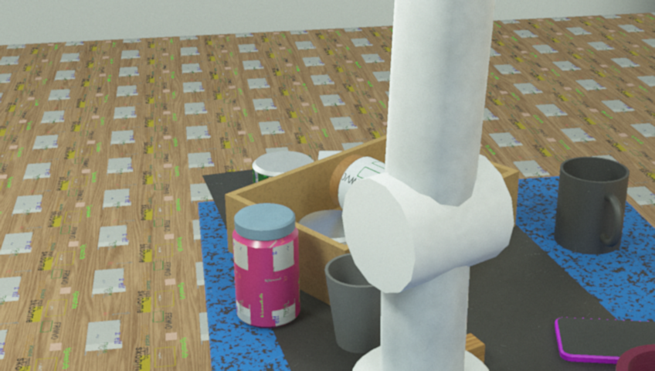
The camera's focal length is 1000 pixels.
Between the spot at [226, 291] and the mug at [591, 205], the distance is 43.1 centimeters.
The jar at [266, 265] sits 100.4 centimeters from the camera.
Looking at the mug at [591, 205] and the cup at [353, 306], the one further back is the mug.
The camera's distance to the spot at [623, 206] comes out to 117.7 centimeters.
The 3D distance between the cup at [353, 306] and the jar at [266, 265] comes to 10.0 centimeters.
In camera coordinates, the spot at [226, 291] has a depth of 111.2 centimeters.
